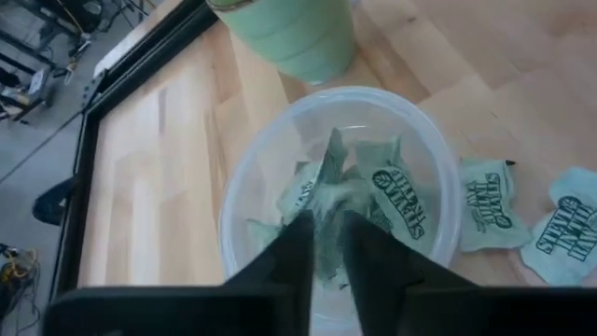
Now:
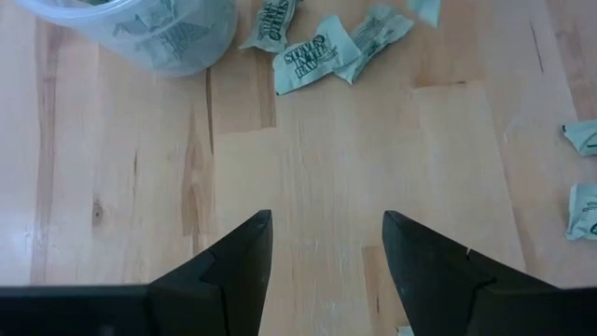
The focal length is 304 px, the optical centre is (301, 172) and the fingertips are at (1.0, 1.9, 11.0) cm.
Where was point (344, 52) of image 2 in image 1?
out of view
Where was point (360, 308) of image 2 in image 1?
out of view
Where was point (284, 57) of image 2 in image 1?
[537, 246]
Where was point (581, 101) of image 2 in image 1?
out of view
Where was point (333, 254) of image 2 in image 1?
out of view
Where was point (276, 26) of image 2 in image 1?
[496, 207]
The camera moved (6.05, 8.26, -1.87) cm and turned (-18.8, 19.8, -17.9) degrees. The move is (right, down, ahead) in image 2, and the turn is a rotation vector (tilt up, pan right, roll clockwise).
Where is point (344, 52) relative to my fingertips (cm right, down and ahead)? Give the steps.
Same point in image 1: out of view, so can't triangulate
Depth by eye ≈ 19.1 cm
Right of the camera = (x − centre x) × depth / focal length = (344 − 301) × 19.1 / 304 = 2.7 cm
Down from the camera = (y − centre y) × depth / focal length = (52 − 172) × 19.1 / 304 = -7.5 cm
From the fingertips = (right, down, depth) − fingertips = (2.7, -7.5, 19.1) − (1.0, 1.9, 11.0) = (1.7, -9.4, 8.1) cm
Between the fingers? no
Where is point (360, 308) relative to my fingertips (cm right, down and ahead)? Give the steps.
Same point in image 1: out of view, so can't triangulate
Depth by eye ≈ 17.1 cm
Right of the camera = (x − centre x) × depth / focal length = (360 − 301) × 17.1 / 304 = 3.3 cm
Down from the camera = (y − centre y) × depth / focal length = (308 − 172) × 17.1 / 304 = 7.7 cm
From the fingertips = (right, down, depth) − fingertips = (3.3, 7.7, 17.1) − (1.0, 1.9, 11.0) = (2.3, 5.8, 6.1) cm
Between the fingers? no
